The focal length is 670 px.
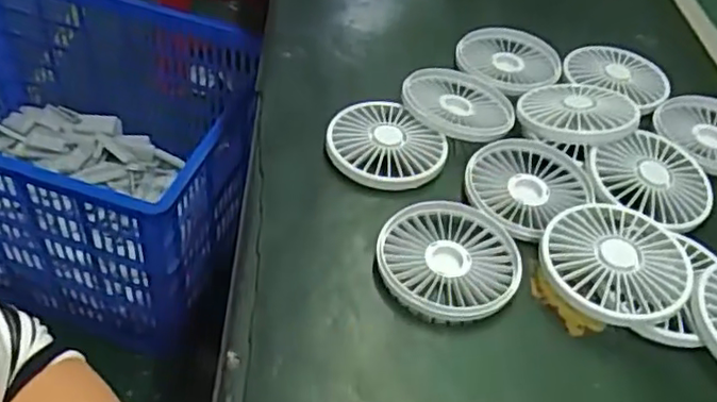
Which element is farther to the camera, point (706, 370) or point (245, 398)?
point (706, 370)

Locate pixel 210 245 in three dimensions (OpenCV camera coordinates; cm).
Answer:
(-25.3, 7.5, 112.6)

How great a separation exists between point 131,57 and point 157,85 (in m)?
0.085

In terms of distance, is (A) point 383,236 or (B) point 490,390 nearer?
(B) point 490,390

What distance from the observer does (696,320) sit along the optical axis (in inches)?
15.77

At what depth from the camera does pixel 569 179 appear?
489mm

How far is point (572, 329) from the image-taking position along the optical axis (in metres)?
0.408

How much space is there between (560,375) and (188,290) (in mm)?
814

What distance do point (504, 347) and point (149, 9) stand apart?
0.967 metres

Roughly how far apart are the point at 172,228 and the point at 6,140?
579mm

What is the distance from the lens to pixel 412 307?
40.3 cm

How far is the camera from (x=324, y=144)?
0.488 m

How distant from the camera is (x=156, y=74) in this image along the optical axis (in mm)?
1323

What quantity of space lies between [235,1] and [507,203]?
1.432 meters

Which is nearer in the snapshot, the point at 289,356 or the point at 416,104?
the point at 289,356

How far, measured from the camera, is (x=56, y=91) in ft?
4.474

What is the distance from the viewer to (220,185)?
109.7cm

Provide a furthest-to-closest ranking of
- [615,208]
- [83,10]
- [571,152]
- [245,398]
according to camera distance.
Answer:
1. [83,10]
2. [571,152]
3. [615,208]
4. [245,398]

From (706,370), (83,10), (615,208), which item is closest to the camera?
(706,370)

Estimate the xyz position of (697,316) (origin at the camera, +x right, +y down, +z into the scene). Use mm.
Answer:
(197, 68, 399)

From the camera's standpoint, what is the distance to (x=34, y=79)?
1.333 m

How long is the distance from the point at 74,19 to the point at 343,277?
3.335ft

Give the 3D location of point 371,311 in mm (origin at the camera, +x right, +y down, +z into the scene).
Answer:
(8, 67, 404)
